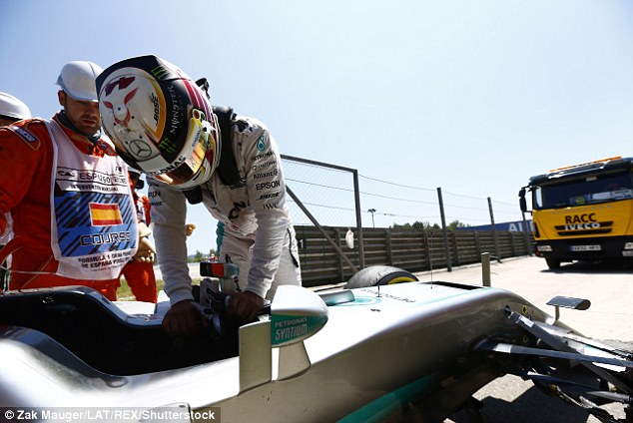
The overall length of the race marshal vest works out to 2 ft.
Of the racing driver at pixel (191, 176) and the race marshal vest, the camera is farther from the race marshal vest.
